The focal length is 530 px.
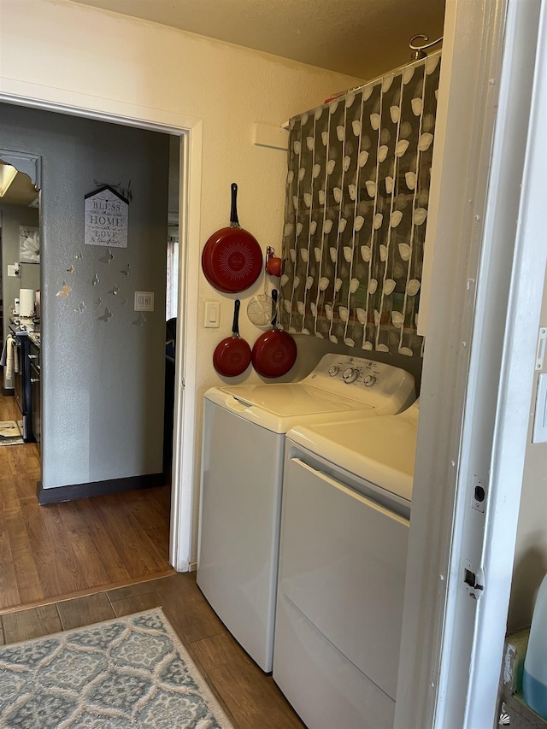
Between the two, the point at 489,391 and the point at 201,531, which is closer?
the point at 489,391

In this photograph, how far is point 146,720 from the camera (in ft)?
5.38

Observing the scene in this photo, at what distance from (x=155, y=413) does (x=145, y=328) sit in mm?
565

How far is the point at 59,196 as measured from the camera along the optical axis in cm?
304

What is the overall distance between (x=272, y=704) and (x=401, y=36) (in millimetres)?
2504

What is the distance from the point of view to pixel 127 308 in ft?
11.0

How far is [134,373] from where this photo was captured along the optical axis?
3418 millimetres

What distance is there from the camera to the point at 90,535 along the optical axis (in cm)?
285

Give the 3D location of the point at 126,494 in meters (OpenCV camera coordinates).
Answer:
(-0.96, 0.84, 3.45)

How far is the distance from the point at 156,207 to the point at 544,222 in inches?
114

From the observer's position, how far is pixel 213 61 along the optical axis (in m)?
2.23

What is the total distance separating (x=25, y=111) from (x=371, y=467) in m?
2.78

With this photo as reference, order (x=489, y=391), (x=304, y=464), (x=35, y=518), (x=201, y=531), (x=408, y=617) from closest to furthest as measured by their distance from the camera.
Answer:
(x=489, y=391) < (x=408, y=617) < (x=304, y=464) < (x=201, y=531) < (x=35, y=518)

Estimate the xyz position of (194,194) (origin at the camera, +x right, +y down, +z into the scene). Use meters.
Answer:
(-0.34, -0.73, 2.28)

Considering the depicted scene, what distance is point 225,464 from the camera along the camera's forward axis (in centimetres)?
209

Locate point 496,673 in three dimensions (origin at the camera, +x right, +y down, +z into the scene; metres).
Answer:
(0.37, 0.52, 0.89)

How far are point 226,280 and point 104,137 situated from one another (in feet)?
4.73

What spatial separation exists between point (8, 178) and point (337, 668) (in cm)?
499

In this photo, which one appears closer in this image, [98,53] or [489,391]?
[489,391]

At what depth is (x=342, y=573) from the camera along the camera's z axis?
4.75 ft

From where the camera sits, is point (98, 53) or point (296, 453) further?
point (98, 53)

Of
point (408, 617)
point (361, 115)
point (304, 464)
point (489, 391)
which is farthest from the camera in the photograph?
point (361, 115)

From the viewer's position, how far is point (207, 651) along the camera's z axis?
1.98m
